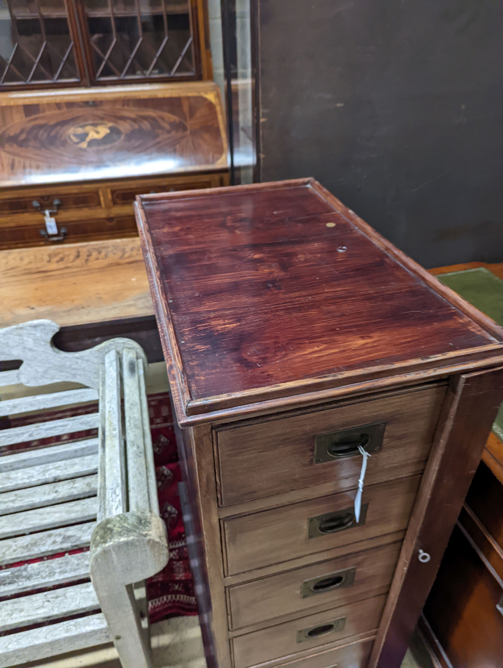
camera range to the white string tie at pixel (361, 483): 0.998 m
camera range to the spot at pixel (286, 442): 0.923 m
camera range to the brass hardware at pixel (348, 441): 0.963 m
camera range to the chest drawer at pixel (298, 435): 0.923 m
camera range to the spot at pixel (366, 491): 1.041 m
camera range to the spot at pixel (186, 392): 0.837 m
